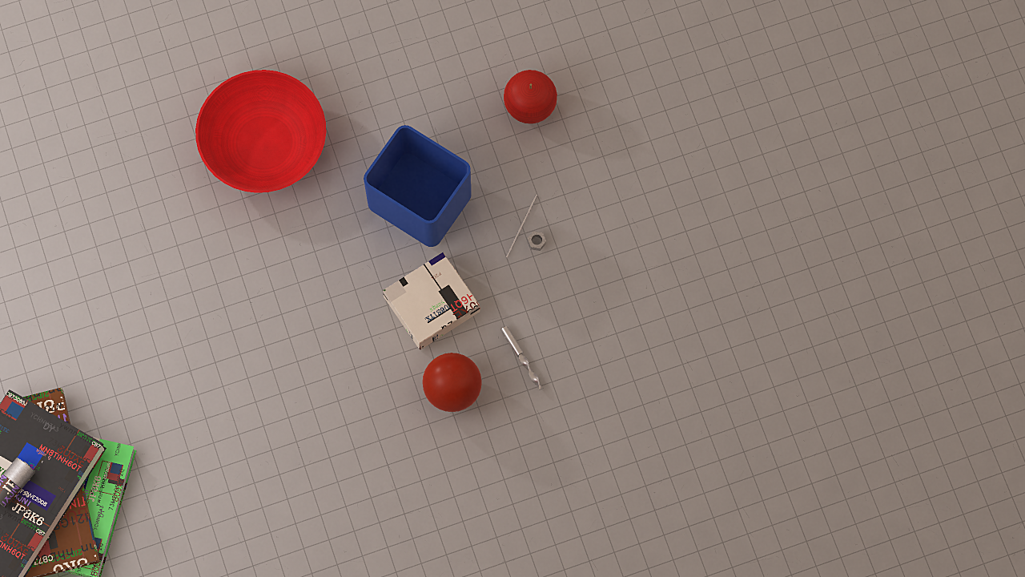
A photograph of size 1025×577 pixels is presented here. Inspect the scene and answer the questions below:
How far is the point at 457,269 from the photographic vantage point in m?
2.670

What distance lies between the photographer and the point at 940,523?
2.591m

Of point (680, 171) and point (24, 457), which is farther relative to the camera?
point (680, 171)

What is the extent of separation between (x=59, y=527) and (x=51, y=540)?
0.054ft

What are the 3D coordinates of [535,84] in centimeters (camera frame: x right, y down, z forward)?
(2.6, -23.6, 267.4)

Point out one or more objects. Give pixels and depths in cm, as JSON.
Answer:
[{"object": "ball", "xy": [452, 382], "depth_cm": 256.5}, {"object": "battery", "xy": [14, 481], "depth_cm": 251.0}]

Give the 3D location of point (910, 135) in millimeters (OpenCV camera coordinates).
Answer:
(468, -180, 2720)

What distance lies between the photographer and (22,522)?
252.2 cm

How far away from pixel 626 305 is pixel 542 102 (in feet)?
0.832

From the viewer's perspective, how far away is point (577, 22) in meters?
2.757

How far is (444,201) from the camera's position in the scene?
8.826ft

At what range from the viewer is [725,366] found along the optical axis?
2640 millimetres

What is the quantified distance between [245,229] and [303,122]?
0.144 m

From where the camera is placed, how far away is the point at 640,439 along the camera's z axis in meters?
2.615

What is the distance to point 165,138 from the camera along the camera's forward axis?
8.901ft

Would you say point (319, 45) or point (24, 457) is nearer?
point (24, 457)

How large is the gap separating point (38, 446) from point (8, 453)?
0.033 metres

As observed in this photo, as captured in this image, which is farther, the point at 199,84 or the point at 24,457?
the point at 199,84
